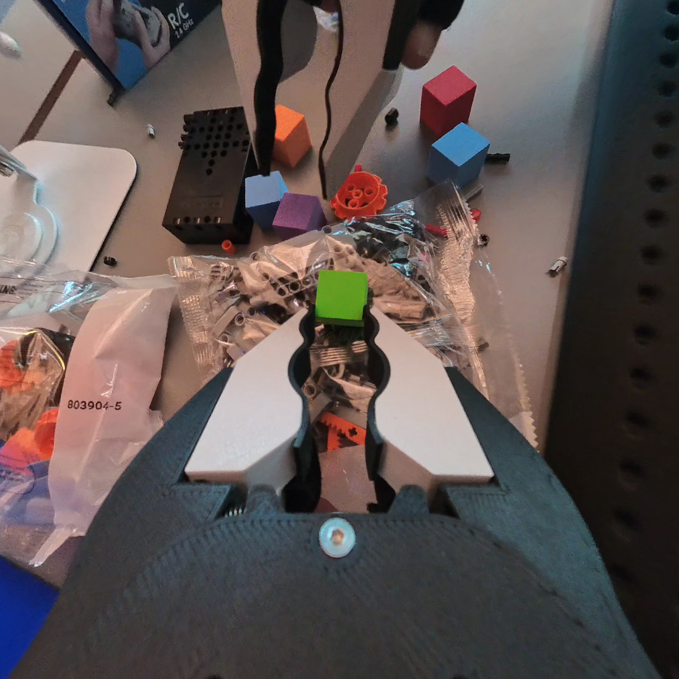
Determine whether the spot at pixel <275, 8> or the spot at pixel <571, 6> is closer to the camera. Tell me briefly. the spot at pixel <275, 8>
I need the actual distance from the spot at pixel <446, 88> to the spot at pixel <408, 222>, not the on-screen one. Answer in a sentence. It's about 9.6 cm.
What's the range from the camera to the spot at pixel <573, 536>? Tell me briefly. Roughly 5.3 cm from the viewpoint.
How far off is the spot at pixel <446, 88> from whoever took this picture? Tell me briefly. 18.9 cm from the camera.
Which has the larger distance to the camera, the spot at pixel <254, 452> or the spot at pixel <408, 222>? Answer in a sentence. I think the spot at pixel <408, 222>.
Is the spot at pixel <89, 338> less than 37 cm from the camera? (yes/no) Yes.
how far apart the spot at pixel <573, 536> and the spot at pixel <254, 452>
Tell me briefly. Estimated: 6.6 cm.
